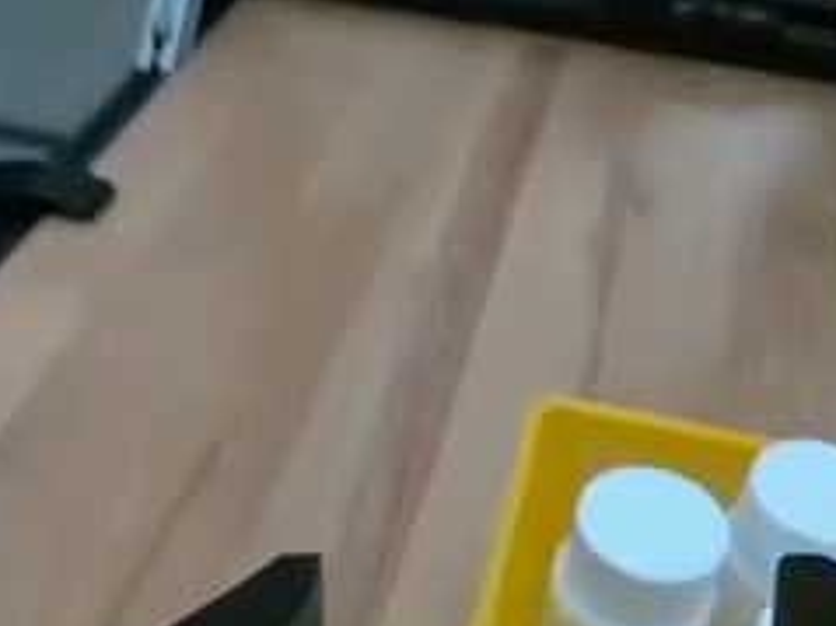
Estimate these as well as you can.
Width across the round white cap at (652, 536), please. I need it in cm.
The round white cap at (652, 536) has a width of 3.5 cm.
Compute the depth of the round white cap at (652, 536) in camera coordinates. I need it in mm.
The round white cap at (652, 536) is at a depth of 265 mm.
